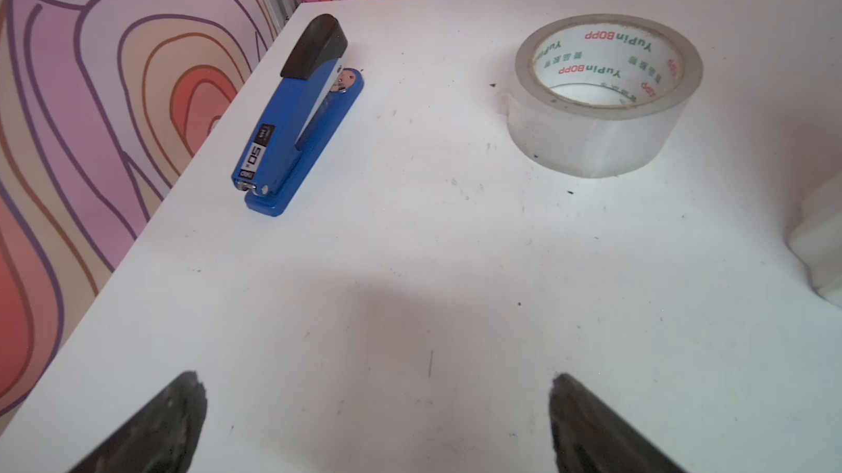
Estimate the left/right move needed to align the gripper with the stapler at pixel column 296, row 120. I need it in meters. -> Measured sideways from the fingers, the position of the stapler at pixel column 296, row 120 is 0.054 m left.
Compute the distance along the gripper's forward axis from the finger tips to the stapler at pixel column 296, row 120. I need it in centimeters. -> The axial distance from the jaws to the stapler at pixel column 296, row 120 is 18.7 cm.
